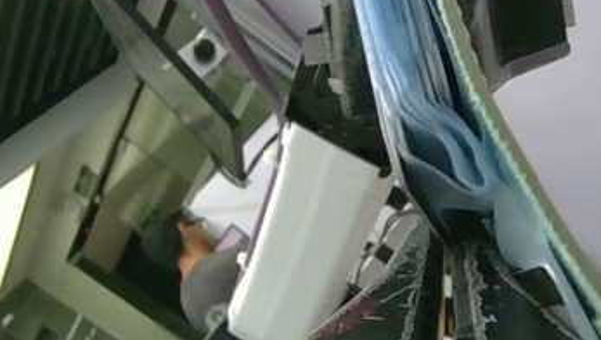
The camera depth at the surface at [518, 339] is 8cm.
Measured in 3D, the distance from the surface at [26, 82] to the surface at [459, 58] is 458cm.
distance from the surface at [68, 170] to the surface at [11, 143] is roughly 70cm
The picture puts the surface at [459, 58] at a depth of 12cm.
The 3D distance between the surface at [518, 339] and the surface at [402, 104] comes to 5cm.
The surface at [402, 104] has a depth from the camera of 12cm.
